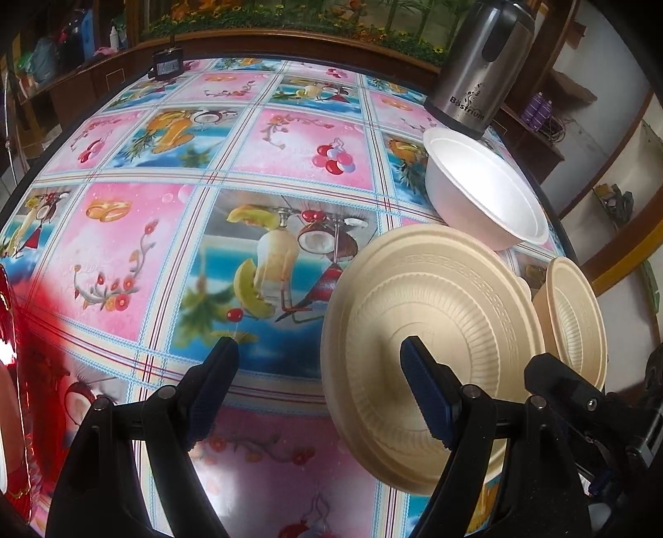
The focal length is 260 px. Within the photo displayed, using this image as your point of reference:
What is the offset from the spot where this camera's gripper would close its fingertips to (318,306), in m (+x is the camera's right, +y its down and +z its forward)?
(0.000, -0.014, 0.021)

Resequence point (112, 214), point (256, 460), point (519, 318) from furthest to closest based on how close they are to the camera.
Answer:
point (112, 214) → point (519, 318) → point (256, 460)

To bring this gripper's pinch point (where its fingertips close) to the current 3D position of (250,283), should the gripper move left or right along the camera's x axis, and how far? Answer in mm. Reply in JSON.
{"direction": "left", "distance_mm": 41}

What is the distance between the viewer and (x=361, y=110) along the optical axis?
300 mm

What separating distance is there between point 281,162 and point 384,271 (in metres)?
0.140

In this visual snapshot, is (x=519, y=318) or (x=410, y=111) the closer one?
(x=519, y=318)

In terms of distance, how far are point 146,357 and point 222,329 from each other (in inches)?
1.98

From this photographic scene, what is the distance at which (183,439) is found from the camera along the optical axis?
5.6 centimetres

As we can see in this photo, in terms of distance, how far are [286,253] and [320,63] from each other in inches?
18.52

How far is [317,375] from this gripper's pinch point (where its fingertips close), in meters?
0.022

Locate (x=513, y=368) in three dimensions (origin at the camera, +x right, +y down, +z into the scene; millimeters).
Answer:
(128, 64, 123)

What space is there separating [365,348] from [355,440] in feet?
0.214

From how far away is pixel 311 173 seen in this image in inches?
8.20

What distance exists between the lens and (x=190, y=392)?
0.069 m

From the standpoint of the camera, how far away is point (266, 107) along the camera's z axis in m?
0.260

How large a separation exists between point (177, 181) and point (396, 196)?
189 millimetres

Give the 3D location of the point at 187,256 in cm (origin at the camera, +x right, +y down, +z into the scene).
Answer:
(-8.5, -1.0, 15.1)

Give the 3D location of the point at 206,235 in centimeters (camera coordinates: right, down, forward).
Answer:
(-7.6, -2.4, 16.1)

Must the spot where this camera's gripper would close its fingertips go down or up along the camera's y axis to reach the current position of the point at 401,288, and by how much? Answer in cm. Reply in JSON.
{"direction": "up", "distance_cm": 2.4}

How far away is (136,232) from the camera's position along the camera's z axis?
152mm

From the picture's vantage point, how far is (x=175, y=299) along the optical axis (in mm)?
136

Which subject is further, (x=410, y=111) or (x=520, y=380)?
(x=410, y=111)

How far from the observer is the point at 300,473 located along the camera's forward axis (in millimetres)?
102

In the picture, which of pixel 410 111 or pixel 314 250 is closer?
pixel 314 250

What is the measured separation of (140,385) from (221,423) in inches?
2.03

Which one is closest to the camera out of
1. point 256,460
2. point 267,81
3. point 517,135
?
point 256,460

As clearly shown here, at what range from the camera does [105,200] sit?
159mm
